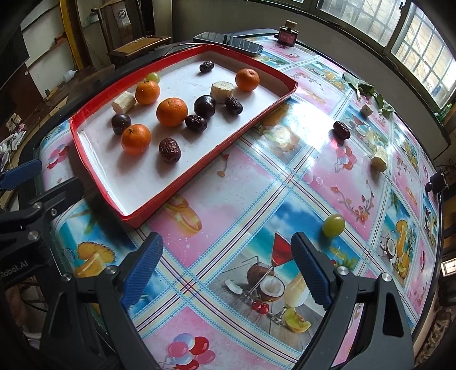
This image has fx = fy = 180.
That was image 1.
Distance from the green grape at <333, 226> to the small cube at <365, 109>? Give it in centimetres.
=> about 29.8 cm
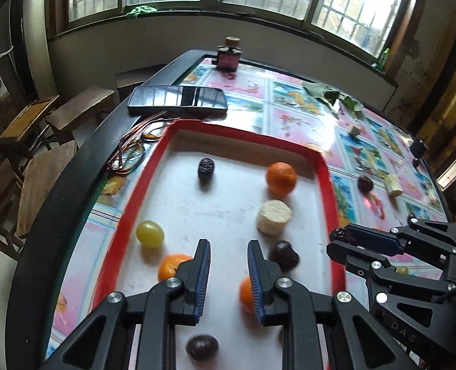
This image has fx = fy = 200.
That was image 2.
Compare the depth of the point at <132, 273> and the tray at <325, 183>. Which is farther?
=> the tray at <325, 183>
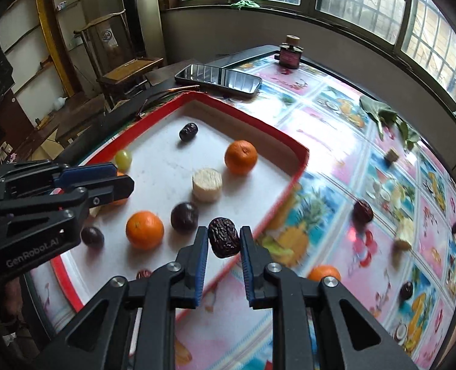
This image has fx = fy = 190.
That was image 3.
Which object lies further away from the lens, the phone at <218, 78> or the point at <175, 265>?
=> the phone at <218, 78>
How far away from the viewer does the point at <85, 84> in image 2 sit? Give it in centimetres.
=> about 109.6 cm
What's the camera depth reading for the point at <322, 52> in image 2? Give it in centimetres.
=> about 89.6 cm
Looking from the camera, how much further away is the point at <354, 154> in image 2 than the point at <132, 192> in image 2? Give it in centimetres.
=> about 15.3 cm
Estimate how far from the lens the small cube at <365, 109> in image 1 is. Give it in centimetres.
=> about 25.5 cm
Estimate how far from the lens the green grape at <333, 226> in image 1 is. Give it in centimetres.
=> about 14.5 cm
